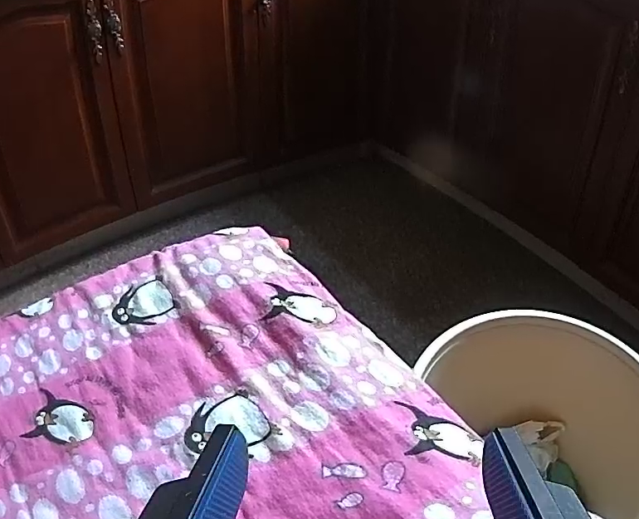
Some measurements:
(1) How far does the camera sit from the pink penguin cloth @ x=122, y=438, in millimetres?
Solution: About 286 mm from the camera.
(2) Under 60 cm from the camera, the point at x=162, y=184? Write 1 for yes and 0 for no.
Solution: 0
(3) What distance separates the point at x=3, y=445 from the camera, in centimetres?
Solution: Roughly 27.7 cm from the viewpoint.
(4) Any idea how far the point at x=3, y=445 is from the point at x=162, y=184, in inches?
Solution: The distance is about 45.4 in.
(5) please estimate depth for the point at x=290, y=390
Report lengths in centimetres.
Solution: About 31.0 cm from the camera.
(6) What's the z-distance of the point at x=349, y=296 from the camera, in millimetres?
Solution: About 1194 mm from the camera.
